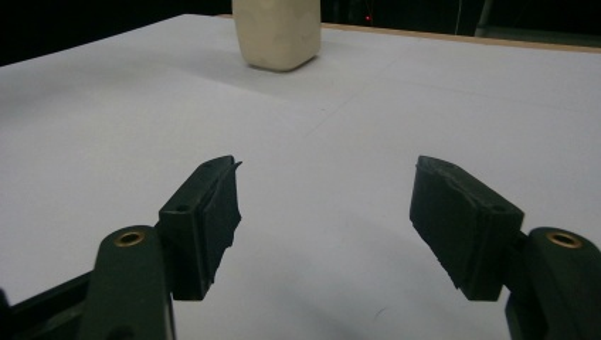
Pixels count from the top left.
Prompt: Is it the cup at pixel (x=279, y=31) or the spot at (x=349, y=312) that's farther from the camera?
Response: The cup at pixel (x=279, y=31).

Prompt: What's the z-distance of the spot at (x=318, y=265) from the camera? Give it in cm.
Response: 15.2 centimetres.

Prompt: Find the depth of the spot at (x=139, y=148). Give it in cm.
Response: 25.0 centimetres.

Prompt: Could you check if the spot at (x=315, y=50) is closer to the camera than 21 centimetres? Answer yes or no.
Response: No.

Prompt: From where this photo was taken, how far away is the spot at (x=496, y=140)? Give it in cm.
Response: 21.7 centimetres.

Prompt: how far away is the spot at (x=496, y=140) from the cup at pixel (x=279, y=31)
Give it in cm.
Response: 22.5 centimetres.

